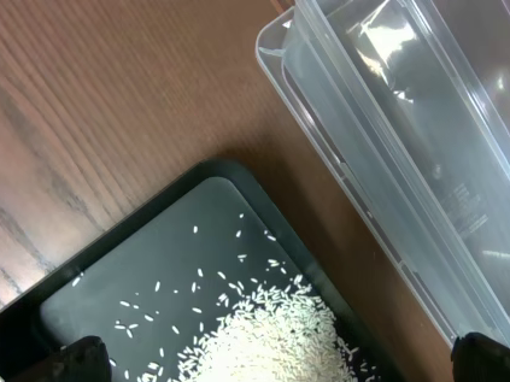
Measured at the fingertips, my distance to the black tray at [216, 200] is 0.200 m.
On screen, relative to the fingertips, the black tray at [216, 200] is higher.
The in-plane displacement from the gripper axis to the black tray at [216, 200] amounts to 0.045 m to the left and 0.042 m down.
